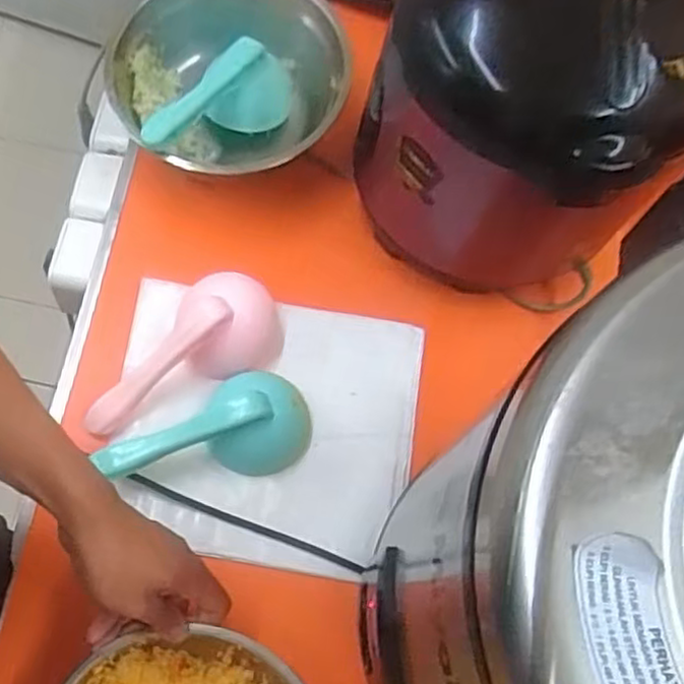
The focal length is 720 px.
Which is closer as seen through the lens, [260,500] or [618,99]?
[618,99]

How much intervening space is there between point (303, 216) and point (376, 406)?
0.801ft

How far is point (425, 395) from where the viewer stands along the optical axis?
81.5cm

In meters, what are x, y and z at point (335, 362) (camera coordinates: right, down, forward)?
(-0.009, 0.022, 0.708)

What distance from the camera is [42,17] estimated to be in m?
1.782

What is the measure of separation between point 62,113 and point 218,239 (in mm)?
1147

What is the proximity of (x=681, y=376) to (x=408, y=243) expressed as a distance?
0.392m

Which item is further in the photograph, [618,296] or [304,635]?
[304,635]

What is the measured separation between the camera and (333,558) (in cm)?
62.8

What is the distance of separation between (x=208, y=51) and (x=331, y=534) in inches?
20.64

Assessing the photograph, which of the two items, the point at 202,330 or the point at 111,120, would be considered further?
the point at 111,120

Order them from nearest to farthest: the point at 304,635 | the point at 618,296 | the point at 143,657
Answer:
the point at 618,296 → the point at 143,657 → the point at 304,635

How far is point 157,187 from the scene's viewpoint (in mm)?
774

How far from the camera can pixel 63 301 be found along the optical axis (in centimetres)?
74.6

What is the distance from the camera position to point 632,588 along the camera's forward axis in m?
0.301

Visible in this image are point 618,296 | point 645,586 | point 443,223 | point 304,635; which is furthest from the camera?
point 443,223

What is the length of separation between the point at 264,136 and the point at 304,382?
0.279 m

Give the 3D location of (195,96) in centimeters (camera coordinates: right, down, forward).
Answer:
(-14.8, -23.5, 74.6)

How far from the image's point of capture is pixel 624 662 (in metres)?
0.290

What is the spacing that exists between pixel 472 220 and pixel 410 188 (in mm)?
60

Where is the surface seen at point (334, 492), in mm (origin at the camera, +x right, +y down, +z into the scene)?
(-8, 137, 653)

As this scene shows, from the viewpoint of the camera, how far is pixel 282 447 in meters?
0.652

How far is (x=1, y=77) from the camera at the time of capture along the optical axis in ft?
5.772
